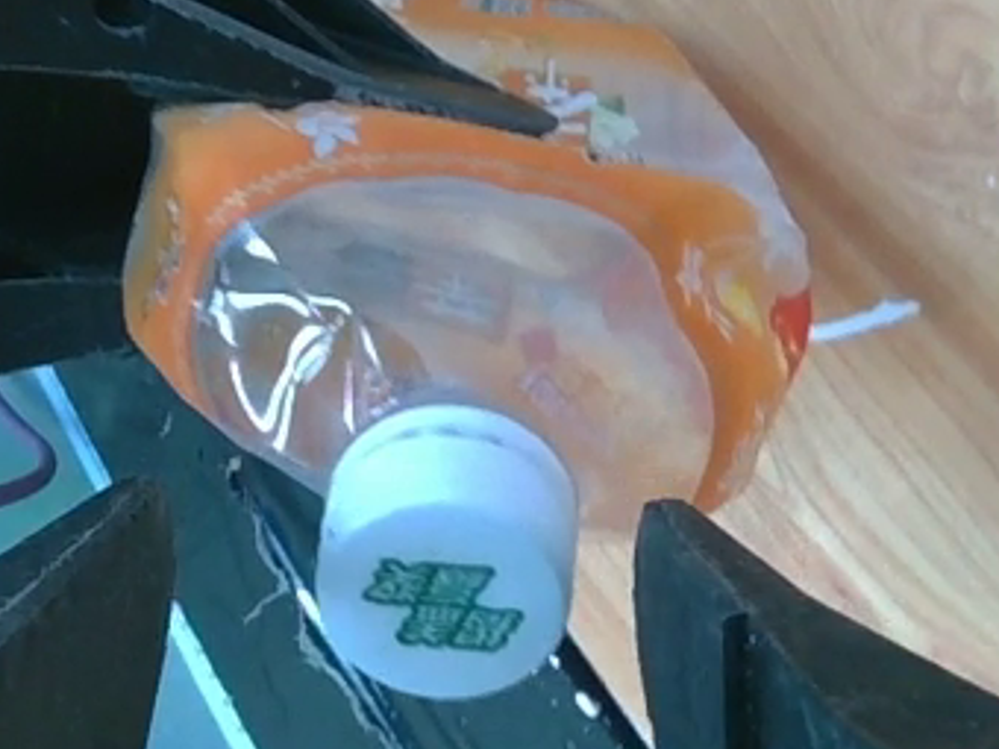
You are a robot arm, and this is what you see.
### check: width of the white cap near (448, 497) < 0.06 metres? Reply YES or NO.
YES

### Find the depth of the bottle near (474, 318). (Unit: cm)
17.5 centimetres

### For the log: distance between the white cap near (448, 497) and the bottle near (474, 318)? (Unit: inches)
1.6 inches

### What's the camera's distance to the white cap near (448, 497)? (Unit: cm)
14.2 centimetres

